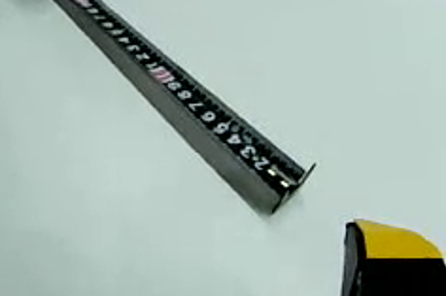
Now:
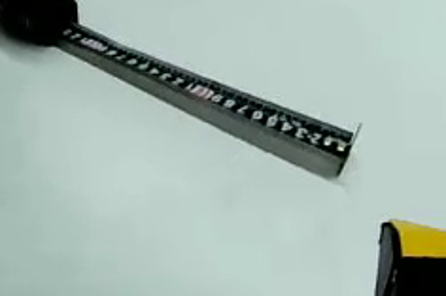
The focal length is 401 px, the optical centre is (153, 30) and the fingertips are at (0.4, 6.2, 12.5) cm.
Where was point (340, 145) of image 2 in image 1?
[285, 180]
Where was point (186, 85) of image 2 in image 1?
[149, 63]
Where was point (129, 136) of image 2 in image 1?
[73, 98]
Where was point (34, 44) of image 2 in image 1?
out of view
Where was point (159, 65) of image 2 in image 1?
[133, 35]
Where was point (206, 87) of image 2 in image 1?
[169, 71]
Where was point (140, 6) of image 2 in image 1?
out of view
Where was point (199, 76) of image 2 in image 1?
[166, 57]
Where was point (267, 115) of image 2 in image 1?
[218, 120]
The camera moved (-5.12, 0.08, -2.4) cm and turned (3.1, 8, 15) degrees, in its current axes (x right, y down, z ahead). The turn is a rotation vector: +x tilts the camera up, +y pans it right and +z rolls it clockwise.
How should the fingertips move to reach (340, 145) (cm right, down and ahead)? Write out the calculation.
Same point in image 1: (285, 180)
Lens distortion: too large to triangulate
Estimated depth ≈ 20.9 cm
Right of the camera ≈ 10.9 cm
Down from the camera ≈ 6.7 cm
Offset = (right, down, depth) - fingertips = (10.9, 6.7, 20.9) - (0.4, 6.2, 12.5) = (10.5, 0.5, 8.4) cm
Between the fingers? no
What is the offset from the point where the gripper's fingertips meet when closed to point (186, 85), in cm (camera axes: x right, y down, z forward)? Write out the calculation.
Same point in image 1: (149, 63)
Lens distortion: small
With the camera's turn undone = (149, 63) rotated by (-3.1, -8, -15) degrees = (105, 92)
Parallax in x = 105 - 186 = -81 px
Pixels from centre = 105 - 153 = -48 px
Depth = (focal length · move right - pixels from centre · move ahead) / parallax = (401 · (-5.12) - (-48) · (-2.4)) / (-81) = (-2053.12 - 115.2) / (-81) = -2168.32 / (-81) = 26.8 cm
Right of the camera = (x - centre x) · depth / focal length = (186 - 153) · 26.8 / 401 = 2.2 cm
Down from the camera = (y - centre y) · depth / focal length = (85 - 30) · 26.8 / 401 = 3.7 cm
Offset = (right, down, depth) - fingertips = (2.2, 3.7, 26.8) - (0.4, 6.2, 12.5) = (1.8, -2.5, 14.3) cm
Between the fingers? no
